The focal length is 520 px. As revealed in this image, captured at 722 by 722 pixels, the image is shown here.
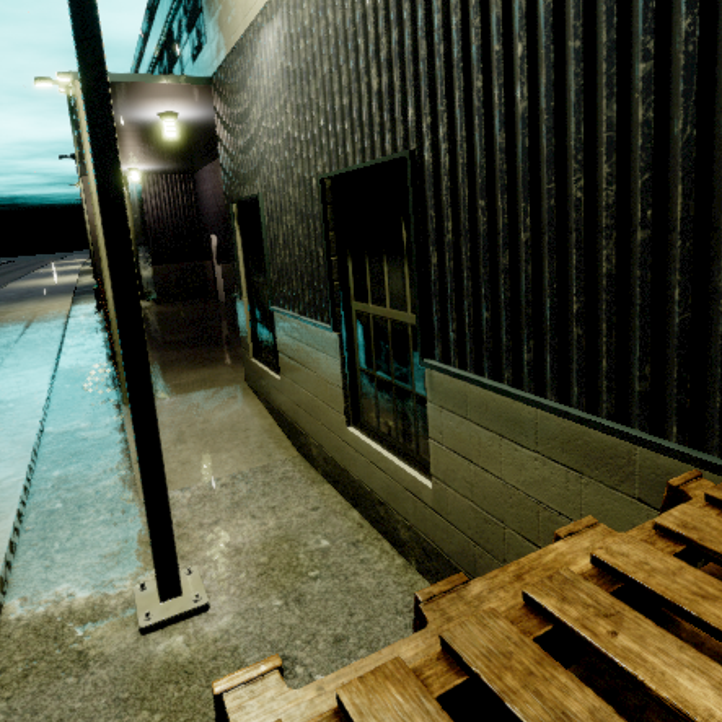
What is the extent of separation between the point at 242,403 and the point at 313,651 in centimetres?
485

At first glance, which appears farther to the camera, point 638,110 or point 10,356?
point 10,356

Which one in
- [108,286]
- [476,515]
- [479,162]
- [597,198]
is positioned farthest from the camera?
[108,286]

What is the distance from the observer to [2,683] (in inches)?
149

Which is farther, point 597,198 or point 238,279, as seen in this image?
point 238,279

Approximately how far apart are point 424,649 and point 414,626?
200mm

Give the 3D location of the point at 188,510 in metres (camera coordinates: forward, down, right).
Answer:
(5.83, 1.61, -1.90)

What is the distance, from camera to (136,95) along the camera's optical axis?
7.93 meters

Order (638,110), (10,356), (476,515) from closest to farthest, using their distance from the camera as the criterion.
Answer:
(638,110) < (476,515) < (10,356)

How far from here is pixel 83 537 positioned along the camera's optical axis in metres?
5.46

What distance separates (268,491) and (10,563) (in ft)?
8.32

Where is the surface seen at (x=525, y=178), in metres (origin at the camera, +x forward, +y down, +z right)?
(2.70, -0.97, 0.86)

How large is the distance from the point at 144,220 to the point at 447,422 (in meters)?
19.0

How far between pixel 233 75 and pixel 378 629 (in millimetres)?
6655

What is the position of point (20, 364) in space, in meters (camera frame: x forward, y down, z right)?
(12.30, 0.04, -8.24)

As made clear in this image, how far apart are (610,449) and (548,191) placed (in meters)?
1.30

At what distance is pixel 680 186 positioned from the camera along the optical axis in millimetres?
2043

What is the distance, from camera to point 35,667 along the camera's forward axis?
391 cm

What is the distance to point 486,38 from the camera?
2714mm

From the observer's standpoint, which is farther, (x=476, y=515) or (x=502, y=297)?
(x=476, y=515)

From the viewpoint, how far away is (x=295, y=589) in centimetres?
454

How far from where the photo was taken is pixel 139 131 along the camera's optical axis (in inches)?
421

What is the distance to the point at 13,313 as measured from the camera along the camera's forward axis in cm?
2181
